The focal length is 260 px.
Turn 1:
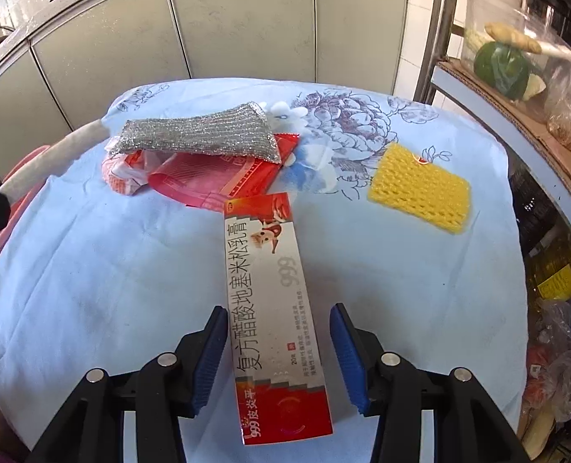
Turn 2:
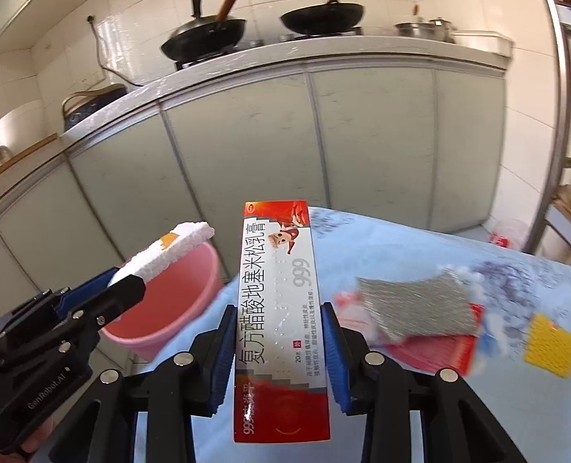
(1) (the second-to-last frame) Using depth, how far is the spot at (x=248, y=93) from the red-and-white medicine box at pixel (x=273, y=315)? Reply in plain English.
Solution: About 243 mm, straight-line.
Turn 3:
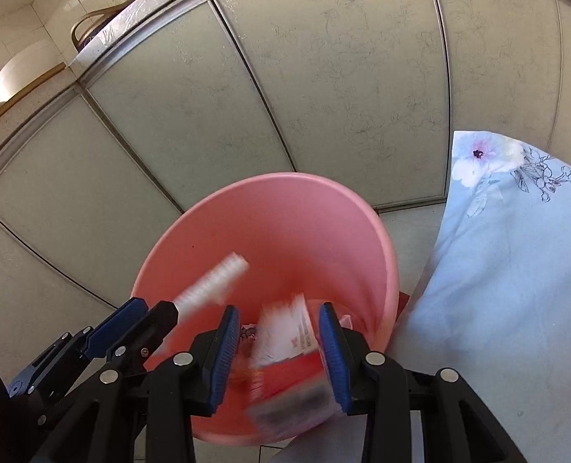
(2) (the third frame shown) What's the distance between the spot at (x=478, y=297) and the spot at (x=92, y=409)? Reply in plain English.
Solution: roughly 184 mm
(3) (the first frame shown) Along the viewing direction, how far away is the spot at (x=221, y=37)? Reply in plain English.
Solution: I'd estimate 537 mm.
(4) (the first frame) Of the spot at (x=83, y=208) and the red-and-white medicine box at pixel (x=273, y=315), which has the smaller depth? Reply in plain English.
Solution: It's the red-and-white medicine box at pixel (x=273, y=315).
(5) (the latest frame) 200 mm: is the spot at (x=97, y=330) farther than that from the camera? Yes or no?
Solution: No
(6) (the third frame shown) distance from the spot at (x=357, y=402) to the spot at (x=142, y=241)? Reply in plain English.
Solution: Around 646 mm, point to point.
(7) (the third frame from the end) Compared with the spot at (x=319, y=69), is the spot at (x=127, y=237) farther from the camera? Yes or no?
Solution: No
